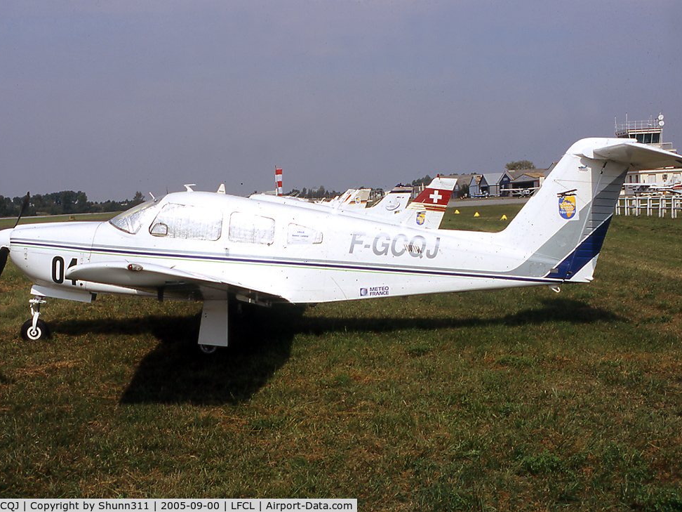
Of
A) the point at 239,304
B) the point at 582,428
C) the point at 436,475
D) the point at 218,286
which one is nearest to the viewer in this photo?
the point at 436,475

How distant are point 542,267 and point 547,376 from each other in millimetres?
2047

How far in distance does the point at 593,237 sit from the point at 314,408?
4.83 meters

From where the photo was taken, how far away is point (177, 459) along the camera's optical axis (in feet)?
14.2

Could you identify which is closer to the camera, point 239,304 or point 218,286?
point 218,286

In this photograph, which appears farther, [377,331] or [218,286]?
[377,331]

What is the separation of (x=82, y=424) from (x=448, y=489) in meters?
3.47

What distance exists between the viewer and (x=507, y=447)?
4.45 meters

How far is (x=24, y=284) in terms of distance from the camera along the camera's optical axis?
1250 centimetres

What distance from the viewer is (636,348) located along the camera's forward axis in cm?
679

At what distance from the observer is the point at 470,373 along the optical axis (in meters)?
6.06

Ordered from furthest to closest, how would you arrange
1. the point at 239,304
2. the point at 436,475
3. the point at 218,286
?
the point at 239,304, the point at 218,286, the point at 436,475

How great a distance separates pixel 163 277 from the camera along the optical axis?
17.5 ft

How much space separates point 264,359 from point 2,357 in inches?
139

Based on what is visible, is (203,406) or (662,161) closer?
(203,406)

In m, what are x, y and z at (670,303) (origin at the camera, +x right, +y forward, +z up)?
(5.81, 9.12, -0.84)

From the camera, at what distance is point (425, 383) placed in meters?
5.86

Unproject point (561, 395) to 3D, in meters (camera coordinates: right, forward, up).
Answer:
(2.32, 5.42, -1.47)

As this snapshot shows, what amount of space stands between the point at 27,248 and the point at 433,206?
13.1 m

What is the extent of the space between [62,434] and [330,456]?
247 cm

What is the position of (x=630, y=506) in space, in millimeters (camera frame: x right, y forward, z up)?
(2045, 3652, -1765)

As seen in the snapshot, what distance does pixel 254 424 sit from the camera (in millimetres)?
4948

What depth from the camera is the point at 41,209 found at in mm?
45200
